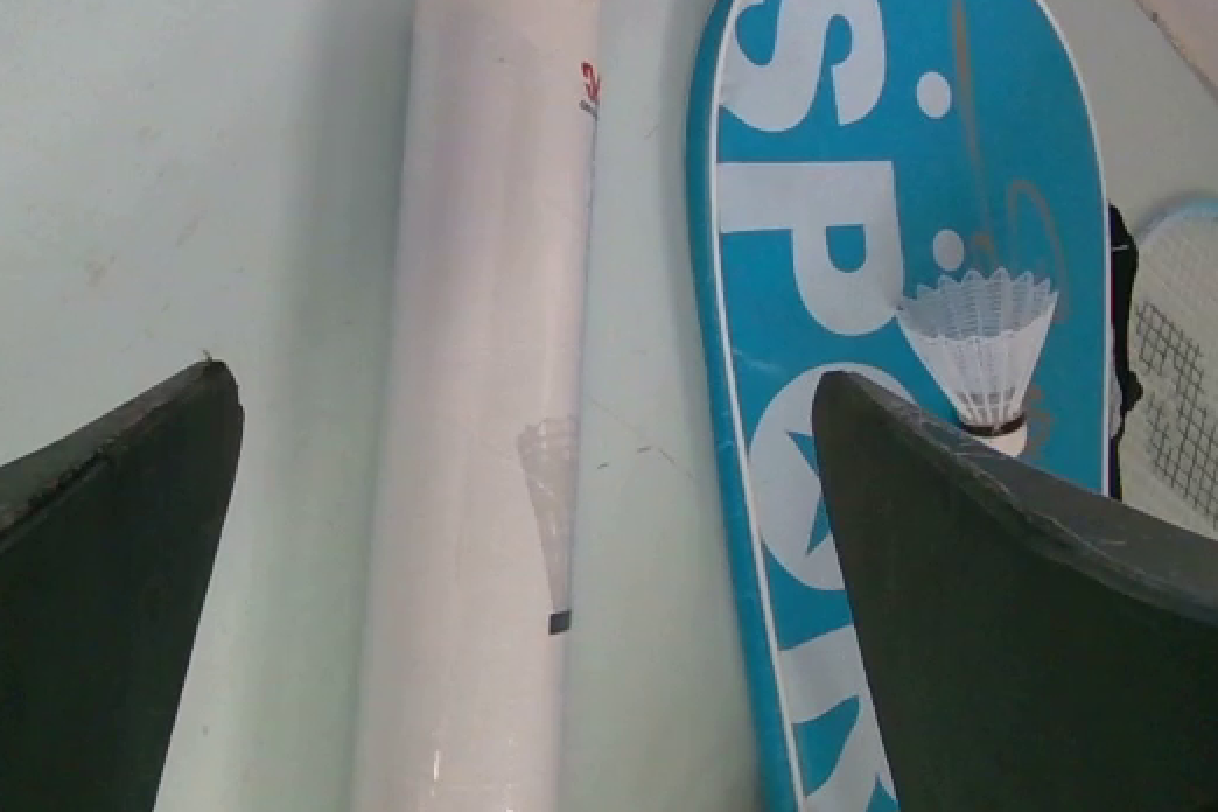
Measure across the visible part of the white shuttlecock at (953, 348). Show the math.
Physical size: about 5.1 cm
Edge pixels: (909, 339), (1034, 367)
Size in the image = sqrt((1034 - 909)^2 + (367 - 339)^2) = 128 px
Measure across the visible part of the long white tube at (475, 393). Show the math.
Physical size: about 5.8 cm
Edge pixels: (389, 388), (577, 401)
Size in the image = sqrt((577 - 389)^2 + (401 - 388)^2) = 188 px
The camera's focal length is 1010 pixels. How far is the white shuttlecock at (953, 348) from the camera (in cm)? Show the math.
Depth = focal length * physical size / size in the image = 1010 * 5.1 / 128 = 40.2 cm
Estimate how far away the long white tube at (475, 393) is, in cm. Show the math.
Depth = focal length * physical size / size in the image = 1010 * 5.8 / 188 = 31.2 cm
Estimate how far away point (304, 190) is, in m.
0.343
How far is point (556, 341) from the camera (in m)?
0.308
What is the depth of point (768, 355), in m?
0.403
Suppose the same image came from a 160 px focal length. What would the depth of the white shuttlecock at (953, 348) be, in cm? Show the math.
Depth = focal length * physical size / size in the image = 160 * 5.1 / 128 = 6.4 cm
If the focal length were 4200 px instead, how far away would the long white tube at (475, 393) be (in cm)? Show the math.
Depth = focal length * physical size / size in the image = 4200 * 5.8 / 188 = 129.6 cm
